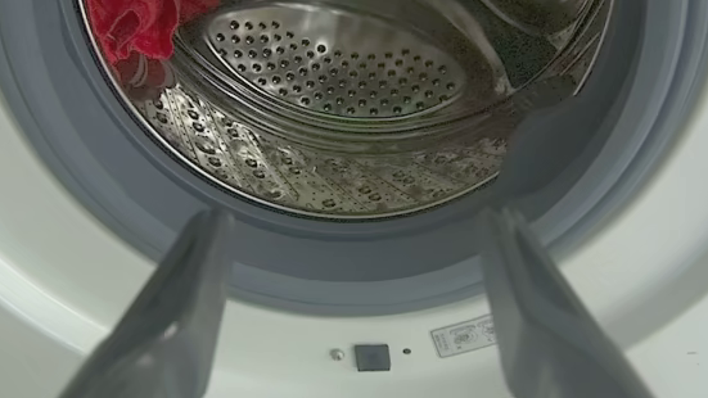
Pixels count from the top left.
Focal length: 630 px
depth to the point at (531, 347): 86mm
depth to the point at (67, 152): 346mm
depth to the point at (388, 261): 393mm
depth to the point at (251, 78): 721mm
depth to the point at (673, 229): 341mm
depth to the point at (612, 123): 313mm
